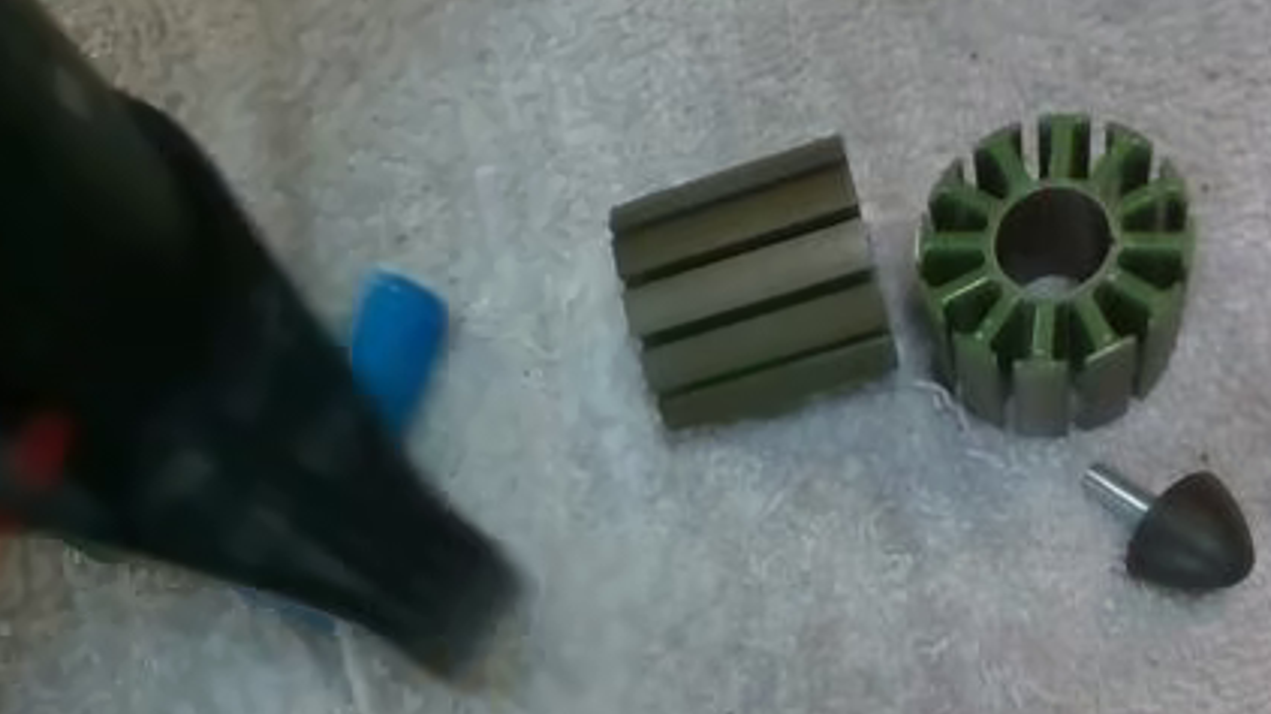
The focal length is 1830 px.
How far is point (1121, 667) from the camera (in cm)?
30.2
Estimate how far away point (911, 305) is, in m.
0.321
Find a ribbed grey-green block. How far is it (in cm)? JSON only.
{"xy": [757, 281], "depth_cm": 29.4}
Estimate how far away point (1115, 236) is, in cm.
27.6
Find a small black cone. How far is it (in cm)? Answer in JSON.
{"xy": [1179, 528], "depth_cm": 29.0}
